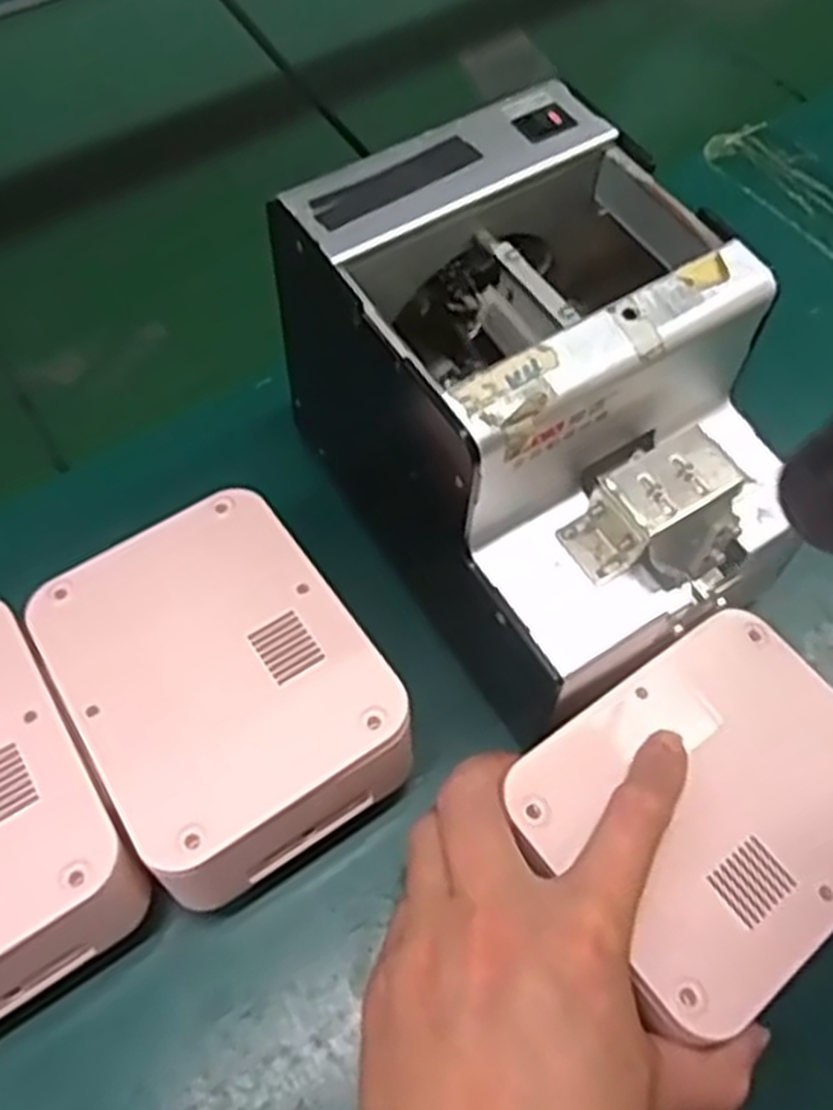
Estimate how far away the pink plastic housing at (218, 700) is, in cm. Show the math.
Edges: (130, 537), (301, 855)
Real span ≈ 13.4 cm
Apparent span = √((301 − 130)² + (855 − 537)²) = 361 px
Focal length ≈ 990 px
Distance from the camera = focal length × real span ÷ apparent span = 990 × 13.4 ÷ 361 = 36.7 cm
